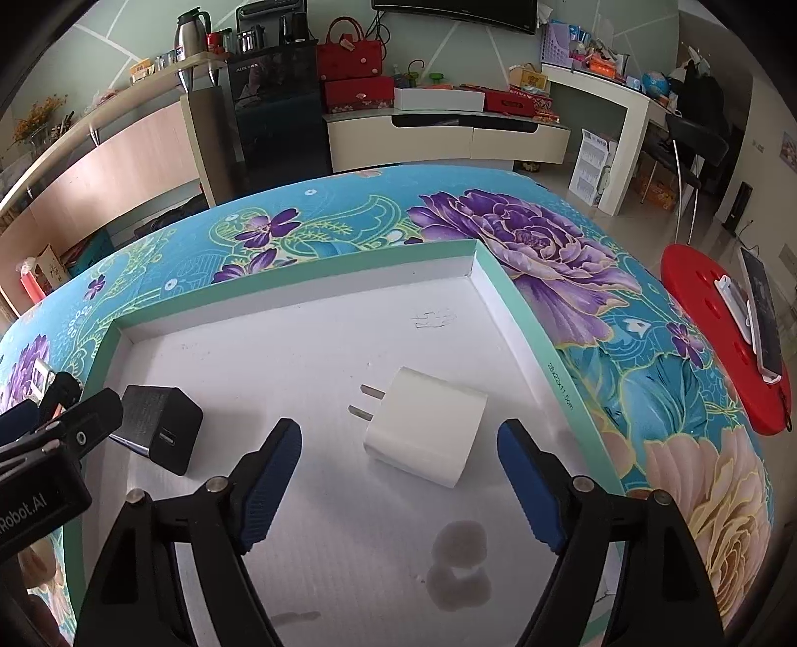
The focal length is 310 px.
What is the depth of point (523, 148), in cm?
124.8
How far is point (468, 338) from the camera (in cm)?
18.1
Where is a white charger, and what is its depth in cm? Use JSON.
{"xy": [424, 423], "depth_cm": 12.0}
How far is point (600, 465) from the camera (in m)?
0.105
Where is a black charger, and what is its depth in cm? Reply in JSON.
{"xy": [162, 421], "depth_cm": 11.6}
